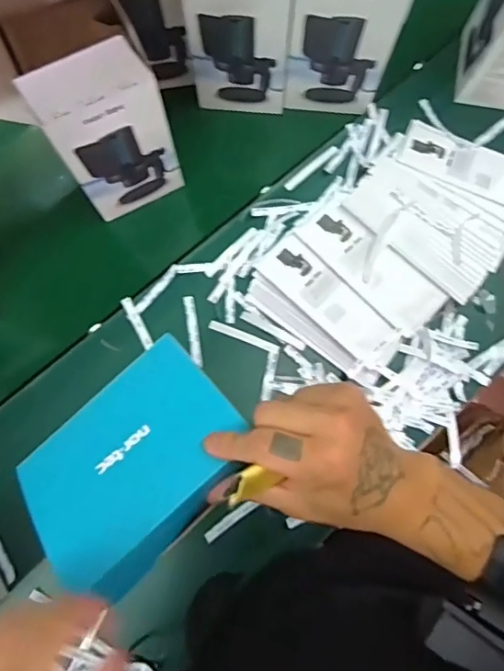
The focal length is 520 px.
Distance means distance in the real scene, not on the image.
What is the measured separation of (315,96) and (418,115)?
5.46 inches

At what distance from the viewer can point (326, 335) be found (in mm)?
625

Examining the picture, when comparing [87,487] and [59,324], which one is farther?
[59,324]

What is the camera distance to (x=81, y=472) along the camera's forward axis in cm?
36.1

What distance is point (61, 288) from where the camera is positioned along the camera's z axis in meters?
0.727

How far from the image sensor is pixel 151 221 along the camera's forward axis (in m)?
0.750

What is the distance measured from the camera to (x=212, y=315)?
2.114 feet

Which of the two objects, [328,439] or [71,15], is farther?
[71,15]

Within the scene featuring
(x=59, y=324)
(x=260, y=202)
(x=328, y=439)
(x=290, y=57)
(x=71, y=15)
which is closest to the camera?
(x=328, y=439)

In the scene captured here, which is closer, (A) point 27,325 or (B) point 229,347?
(B) point 229,347

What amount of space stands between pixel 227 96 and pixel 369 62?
0.185 meters

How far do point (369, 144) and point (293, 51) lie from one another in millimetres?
164

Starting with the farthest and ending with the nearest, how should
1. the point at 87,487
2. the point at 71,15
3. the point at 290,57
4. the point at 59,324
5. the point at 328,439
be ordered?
the point at 59,324, the point at 290,57, the point at 71,15, the point at 87,487, the point at 328,439

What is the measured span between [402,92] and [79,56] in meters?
0.461

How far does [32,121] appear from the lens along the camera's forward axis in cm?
44.6

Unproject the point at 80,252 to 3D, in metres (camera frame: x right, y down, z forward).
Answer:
(-0.247, -0.123, 0.721)

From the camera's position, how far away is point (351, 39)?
548mm

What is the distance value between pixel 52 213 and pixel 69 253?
0.064 meters

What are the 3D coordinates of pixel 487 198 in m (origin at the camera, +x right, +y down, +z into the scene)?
(0.288, -0.174, 0.648)

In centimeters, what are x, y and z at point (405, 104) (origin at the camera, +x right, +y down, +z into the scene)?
(20.3, -31.3, 67.7)

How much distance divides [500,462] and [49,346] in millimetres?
709

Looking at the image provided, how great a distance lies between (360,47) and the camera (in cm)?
56.1

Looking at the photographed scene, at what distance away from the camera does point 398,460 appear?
0.345m
